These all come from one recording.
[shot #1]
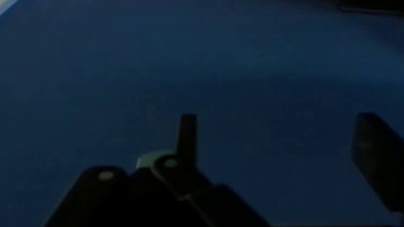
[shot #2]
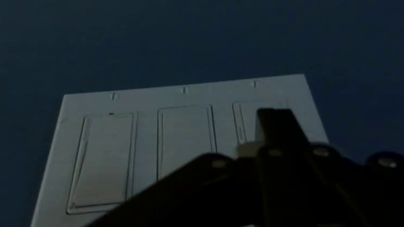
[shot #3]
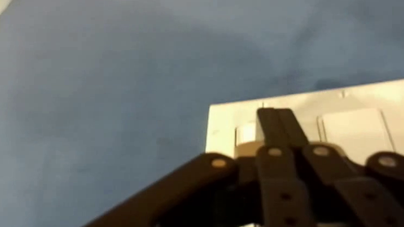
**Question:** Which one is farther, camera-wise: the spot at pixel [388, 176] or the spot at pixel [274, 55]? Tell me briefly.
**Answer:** The spot at pixel [274, 55] is farther.

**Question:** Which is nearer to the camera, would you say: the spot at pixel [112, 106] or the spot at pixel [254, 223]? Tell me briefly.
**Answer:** The spot at pixel [254, 223] is closest.

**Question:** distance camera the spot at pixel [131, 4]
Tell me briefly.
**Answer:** I'd say 407 millimeters.

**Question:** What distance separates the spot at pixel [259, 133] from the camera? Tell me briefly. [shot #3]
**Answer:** Estimated at 156 millimeters.

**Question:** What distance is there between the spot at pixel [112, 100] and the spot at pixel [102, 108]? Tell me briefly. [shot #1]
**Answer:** 25 millimeters or so.

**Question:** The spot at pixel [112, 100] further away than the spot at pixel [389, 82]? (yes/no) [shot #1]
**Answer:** No.

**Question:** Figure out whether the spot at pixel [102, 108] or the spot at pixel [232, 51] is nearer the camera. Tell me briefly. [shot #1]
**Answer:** It's the spot at pixel [102, 108].

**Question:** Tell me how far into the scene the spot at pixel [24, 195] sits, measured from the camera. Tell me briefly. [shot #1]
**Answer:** That's 466 millimeters.

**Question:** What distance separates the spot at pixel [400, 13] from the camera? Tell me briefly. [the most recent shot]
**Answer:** Roughly 269 millimeters.

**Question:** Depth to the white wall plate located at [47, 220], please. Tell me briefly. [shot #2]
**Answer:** That's 206 millimeters.

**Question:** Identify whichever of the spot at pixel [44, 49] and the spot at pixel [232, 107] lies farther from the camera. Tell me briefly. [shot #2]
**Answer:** It's the spot at pixel [44, 49].

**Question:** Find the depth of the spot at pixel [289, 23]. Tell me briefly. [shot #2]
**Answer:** About 305 millimeters from the camera.

